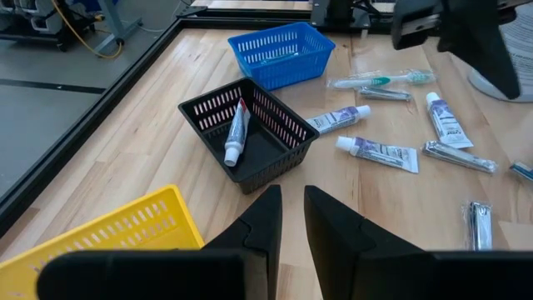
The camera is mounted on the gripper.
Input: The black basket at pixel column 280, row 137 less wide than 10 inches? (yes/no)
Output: yes
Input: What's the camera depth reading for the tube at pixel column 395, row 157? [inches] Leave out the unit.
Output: 13.2
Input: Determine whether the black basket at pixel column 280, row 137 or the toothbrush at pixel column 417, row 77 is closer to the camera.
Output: black basket
